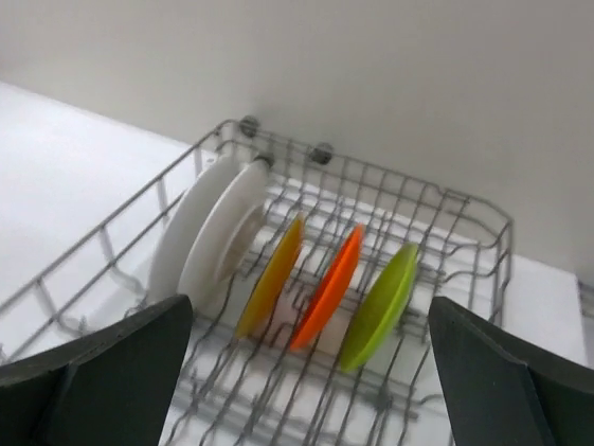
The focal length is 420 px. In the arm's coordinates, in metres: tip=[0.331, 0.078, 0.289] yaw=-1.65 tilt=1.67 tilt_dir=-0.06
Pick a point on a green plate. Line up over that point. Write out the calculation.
Green plate: at (380, 311)
Going straight down, the gripper lands: below the picture
Error right in the picture ~ 0.079 m
Error up in the picture ~ 0.143 m
Picture right, in the arm's axes = (cos(yaw), sin(yaw)) = (cos(-1.65), sin(-1.65)) = (-0.079, -0.997)
Picture up, in the arm's axes = (-sin(yaw), cos(yaw)) = (0.997, -0.079)
Move = error right * picture right + error up * picture up = 0.079 * (-0.079, -0.997) + 0.143 * (0.997, -0.079) = (0.136, -0.090) m
Goal = tip + move = (0.331, 0.078) + (0.136, -0.090) = (0.467, -0.012) m
Length of the move = sqrt(0.136**2 + (-0.090)**2) = 0.163 m
Lined up before the move (within 0.02 m)? 0.163 >= 0.02, so no
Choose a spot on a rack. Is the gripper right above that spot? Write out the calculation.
Rack: at (269, 428)
Going straight down, the gripper lands: below the picture
Error right in the picture ~ -0.012 m
Error up in the picture ~ 0.073 m
Picture right, in the arm's axes = (cos(yaw), sin(yaw)) = (cos(-1.65), sin(-1.65)) = (-0.079, -0.997)
Picture up, in the arm's axes = (-sin(yaw), cos(yaw)) = (0.997, -0.079)
Move = error right * picture right + error up * picture up = -0.012 * (-0.079, -0.997) + 0.073 * (0.997, -0.079) = (0.074, 0.006) m
Goal = tip + move = (0.331, 0.078) + (0.074, 0.006) = (0.405, 0.084) m
Length of the move = sqrt(0.074**2 + 0.006**2) = 0.074 m
Lined up (within 0.02 m)? 0.074 >= 0.02, so no
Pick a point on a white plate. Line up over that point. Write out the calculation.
White plate: at (199, 200)
Going straight down, the gripper lands: below the picture
Error right in the picture ~ -0.096 m
Error up in the picture ~ 0.210 m
Picture right, in the arm's axes = (cos(yaw), sin(yaw)) = (cos(-1.65), sin(-1.65)) = (-0.079, -0.997)
Picture up, in the arm's axes = (-sin(yaw), cos(yaw)) = (0.997, -0.079)
Move = error right * picture right + error up * picture up = -0.096 * (-0.079, -0.997) + 0.210 * (0.997, -0.079) = (0.217, 0.079) m
Goal = tip + move = (0.331, 0.078) + (0.217, 0.079) = (0.548, 0.157) m
Length of the move = sqrt(0.217**2 + 0.079**2) = 0.231 m
Lined up before the move (within 0.02 m)? 0.231 >= 0.02, so no
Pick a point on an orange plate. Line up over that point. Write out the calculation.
Orange plate: at (333, 286)
Going straight down, the gripper lands: below the picture
Error right in the picture ~ 0.032 m
Error up in the picture ~ 0.151 m
Picture right, in the arm's axes = (cos(yaw), sin(yaw)) = (cos(-1.65), sin(-1.65)) = (-0.079, -0.997)
Picture up, in the arm's axes = (-sin(yaw), cos(yaw)) = (0.997, -0.079)
Move = error right * picture right + error up * picture up = 0.032 * (-0.079, -0.997) + 0.151 * (0.997, -0.079) = (0.148, -0.044) m
Goal = tip + move = (0.331, 0.078) + (0.148, -0.044) = (0.479, 0.034) m
Length of the move = sqrt(0.148**2 + (-0.044)**2) = 0.154 m
Lined up before the move (within 0.02 m)? 0.154 >= 0.02, so no
